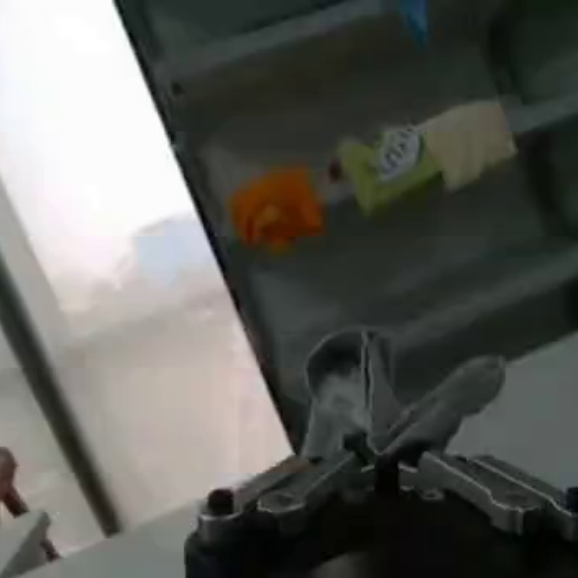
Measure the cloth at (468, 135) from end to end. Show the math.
Physical size ≈ 15.2 cm
Endpoints: (455, 108), (485, 170)
Apparent size = sqrt((485 - 455)^2 + (170 - 108)^2) = 69 px
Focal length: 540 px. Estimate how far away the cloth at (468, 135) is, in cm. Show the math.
Distance = focal length * physical size / apparent size = 540 * 15.2 / 69 = 119.0 cm
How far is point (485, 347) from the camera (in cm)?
163.0
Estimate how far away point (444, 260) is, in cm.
161.4
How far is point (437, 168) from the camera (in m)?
1.178
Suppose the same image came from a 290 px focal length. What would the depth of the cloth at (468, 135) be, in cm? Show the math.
Distance = focal length * physical size / apparent size = 290 * 15.2 / 69 = 63.9 cm
